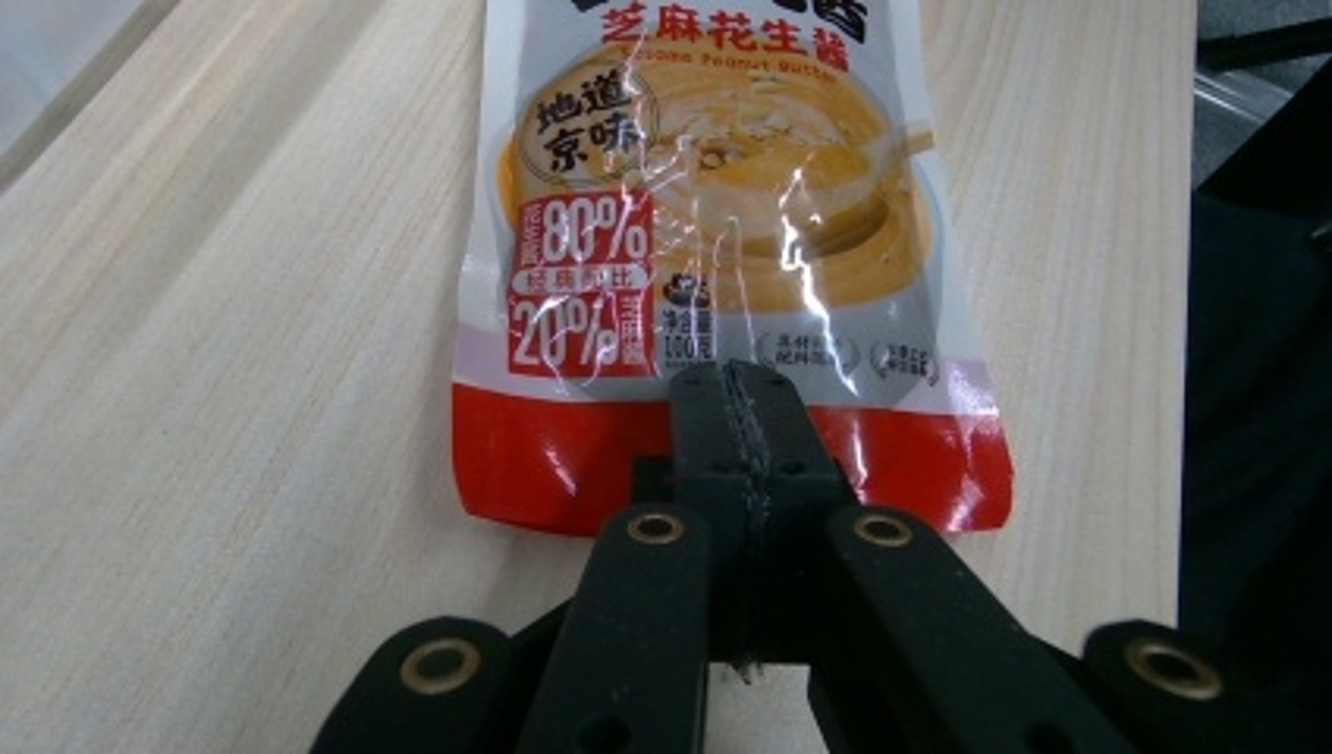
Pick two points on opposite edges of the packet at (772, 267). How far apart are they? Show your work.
True size ≈ 9.1 cm
Edge pixels: (463, 267), (953, 267)
Size in pixels = 953 − 463 = 490 px
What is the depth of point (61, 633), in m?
0.09
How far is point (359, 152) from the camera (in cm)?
12.0
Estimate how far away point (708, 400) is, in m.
0.09
